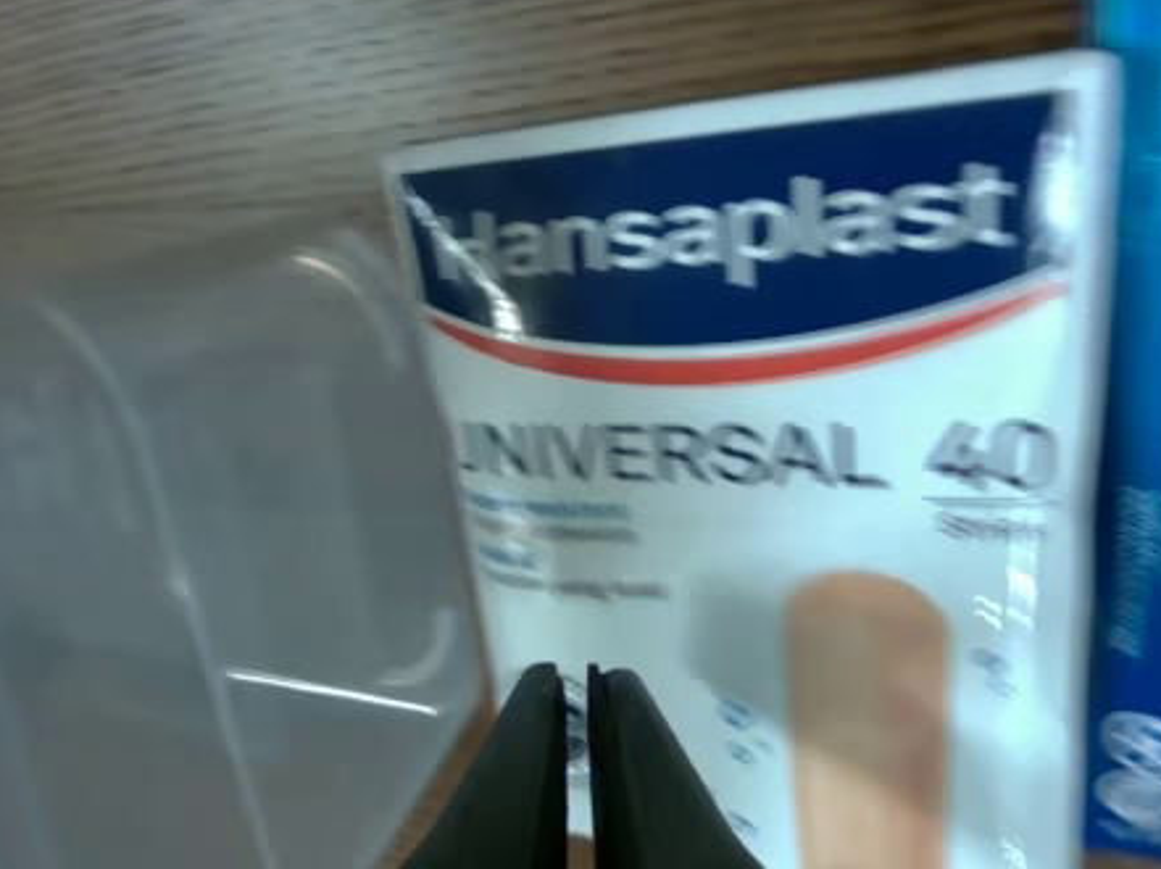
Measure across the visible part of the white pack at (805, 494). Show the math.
True span ≈ 7.4 cm
Endpoints: (471, 541), (1095, 455)
Span in the image = sqrt((1095 - 471)^2 + (541 - 455)^2) = 630 px
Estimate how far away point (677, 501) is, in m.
0.10
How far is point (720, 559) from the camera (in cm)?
10.1
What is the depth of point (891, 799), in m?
0.10
